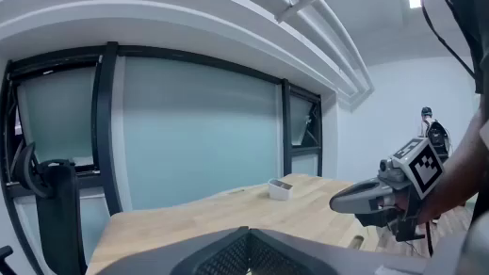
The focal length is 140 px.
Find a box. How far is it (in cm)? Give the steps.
Pixel: (281, 188)
Edge pixels: (268, 189), (291, 189)
Size in pixels = 291 − 268 = 23 px
Physical size ≈ 12.9 cm
Depth = focal length × physical size ÷ size in pixels = 140 × 12.9 ÷ 23 = 78.5 cm
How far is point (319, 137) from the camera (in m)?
2.369
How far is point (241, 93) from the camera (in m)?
1.422
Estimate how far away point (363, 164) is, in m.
2.380
